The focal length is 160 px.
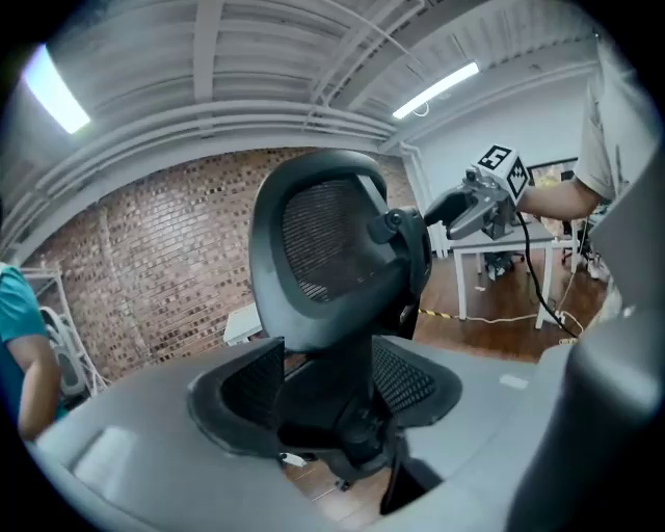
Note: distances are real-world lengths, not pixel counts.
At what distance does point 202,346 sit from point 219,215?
128.2 cm

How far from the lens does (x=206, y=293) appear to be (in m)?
1.21

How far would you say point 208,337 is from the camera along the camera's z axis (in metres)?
1.19

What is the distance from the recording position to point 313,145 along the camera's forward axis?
1.83 metres

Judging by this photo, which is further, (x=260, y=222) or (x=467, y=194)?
(x=467, y=194)

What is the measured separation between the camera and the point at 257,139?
1431 mm

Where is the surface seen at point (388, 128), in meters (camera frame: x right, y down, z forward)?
(0.895, -2.221, 2.016)

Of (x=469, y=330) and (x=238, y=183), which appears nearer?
(x=469, y=330)

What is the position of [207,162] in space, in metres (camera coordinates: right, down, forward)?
(-1.287, -1.034, 1.175)

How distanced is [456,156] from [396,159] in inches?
49.22

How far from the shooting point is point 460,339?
104.8 centimetres

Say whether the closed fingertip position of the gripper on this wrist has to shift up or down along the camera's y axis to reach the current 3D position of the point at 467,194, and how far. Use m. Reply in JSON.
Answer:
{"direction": "up", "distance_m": 0.178}

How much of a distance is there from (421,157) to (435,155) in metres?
0.29

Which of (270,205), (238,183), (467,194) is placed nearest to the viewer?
(270,205)

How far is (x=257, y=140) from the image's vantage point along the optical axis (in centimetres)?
143.4

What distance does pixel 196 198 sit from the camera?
1.15 meters

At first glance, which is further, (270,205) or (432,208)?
(432,208)

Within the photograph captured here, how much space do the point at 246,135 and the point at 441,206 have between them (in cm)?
212.2

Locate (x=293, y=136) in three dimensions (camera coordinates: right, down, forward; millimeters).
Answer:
(-516, -1650, 1673)

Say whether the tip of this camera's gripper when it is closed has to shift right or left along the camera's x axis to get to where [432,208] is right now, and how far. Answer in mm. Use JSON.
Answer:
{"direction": "right", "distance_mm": 187}

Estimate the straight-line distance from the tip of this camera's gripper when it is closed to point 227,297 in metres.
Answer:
1.60

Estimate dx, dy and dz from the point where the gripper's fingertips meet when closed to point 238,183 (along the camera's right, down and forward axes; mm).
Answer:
(-984, -881, 1257)

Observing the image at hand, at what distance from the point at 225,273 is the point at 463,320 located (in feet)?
7.68

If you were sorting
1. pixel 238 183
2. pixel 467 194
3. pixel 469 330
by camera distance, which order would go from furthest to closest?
1. pixel 238 183
2. pixel 469 330
3. pixel 467 194

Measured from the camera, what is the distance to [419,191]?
9.984ft

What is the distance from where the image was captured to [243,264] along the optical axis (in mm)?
1408

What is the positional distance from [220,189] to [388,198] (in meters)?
2.52
